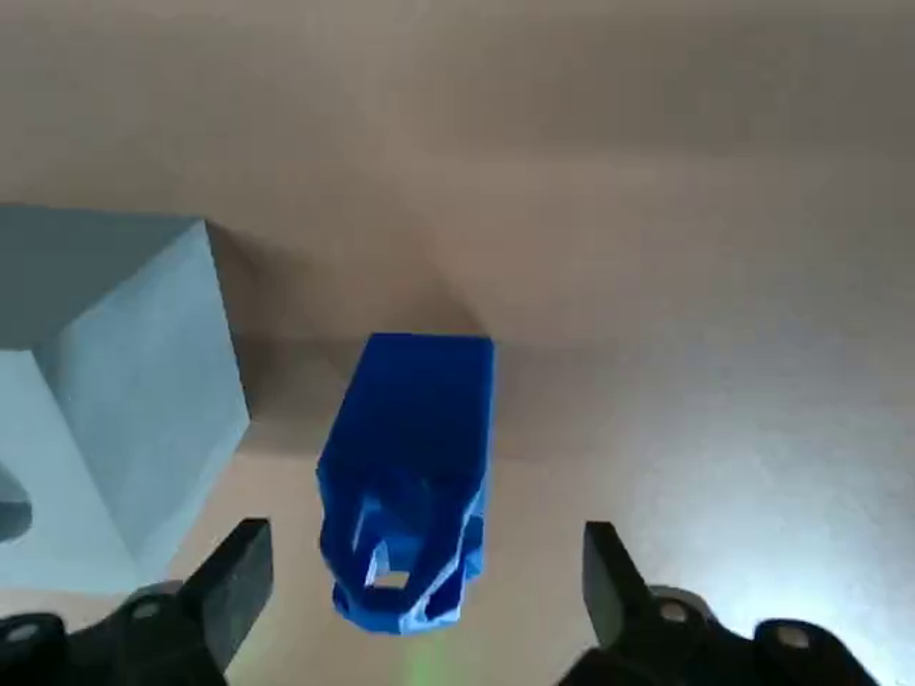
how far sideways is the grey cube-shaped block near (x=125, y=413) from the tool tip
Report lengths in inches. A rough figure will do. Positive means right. -3
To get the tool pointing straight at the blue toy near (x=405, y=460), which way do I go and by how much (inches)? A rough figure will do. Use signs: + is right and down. [0, -1]
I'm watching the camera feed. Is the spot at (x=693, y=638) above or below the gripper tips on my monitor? below
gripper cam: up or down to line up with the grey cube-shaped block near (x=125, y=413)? up
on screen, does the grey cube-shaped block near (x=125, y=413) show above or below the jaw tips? above
